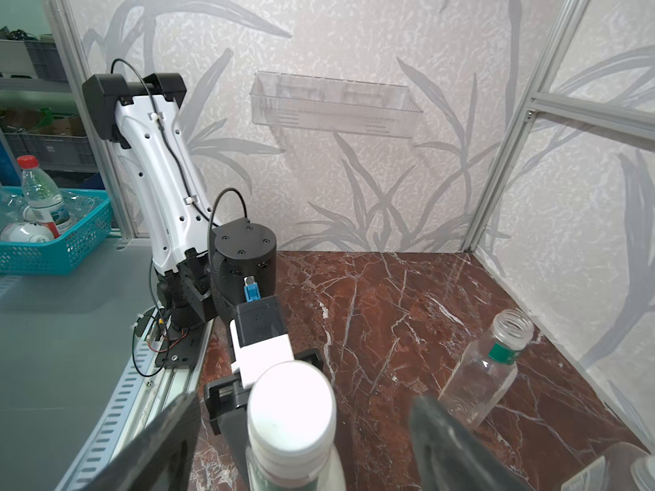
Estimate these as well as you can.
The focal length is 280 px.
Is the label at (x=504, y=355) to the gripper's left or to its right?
right
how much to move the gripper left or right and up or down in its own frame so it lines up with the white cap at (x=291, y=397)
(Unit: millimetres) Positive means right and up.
(-6, -23)
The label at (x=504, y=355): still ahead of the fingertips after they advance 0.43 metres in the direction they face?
nope
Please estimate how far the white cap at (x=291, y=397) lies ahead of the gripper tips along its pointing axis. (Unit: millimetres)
20
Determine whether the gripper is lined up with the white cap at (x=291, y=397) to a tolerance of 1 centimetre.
nope
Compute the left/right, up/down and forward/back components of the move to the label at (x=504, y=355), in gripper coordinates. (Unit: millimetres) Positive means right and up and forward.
(254, -182, 196)
